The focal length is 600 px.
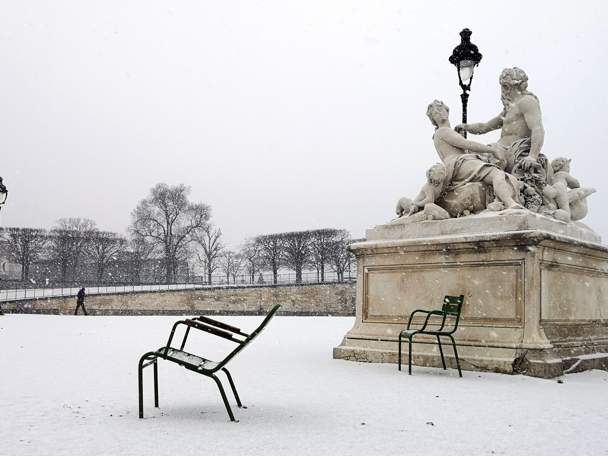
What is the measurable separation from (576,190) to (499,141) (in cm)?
124

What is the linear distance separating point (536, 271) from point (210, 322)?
3729 mm

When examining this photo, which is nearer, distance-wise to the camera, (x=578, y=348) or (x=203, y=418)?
(x=203, y=418)

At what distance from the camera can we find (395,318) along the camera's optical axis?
290 inches

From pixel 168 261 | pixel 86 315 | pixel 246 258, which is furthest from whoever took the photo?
pixel 246 258

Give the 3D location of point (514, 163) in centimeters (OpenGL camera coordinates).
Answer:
(276, 85, -784)

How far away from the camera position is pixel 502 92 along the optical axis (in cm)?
807

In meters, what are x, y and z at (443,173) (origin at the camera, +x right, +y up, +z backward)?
(1.74, 0.68, -7.43)

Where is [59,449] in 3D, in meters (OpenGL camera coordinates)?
(-1.28, -1.16, -3.13)

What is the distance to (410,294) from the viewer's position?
7.28m

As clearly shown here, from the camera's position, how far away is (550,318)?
6546 millimetres

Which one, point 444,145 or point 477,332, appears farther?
point 444,145

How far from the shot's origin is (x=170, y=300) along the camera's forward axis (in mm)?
35726

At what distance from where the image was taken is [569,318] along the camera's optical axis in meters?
6.95

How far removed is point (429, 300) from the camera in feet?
23.3

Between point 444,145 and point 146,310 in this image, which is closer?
point 444,145

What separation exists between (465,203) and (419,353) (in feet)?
6.34

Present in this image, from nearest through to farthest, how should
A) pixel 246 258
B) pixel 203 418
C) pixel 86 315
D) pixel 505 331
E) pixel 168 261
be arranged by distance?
pixel 203 418, pixel 505 331, pixel 86 315, pixel 168 261, pixel 246 258

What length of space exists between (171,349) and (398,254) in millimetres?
3950

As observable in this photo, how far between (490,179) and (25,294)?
29.8m

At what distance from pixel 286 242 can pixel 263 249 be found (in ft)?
8.44

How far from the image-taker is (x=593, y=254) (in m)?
7.54

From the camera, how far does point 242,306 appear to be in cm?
3677
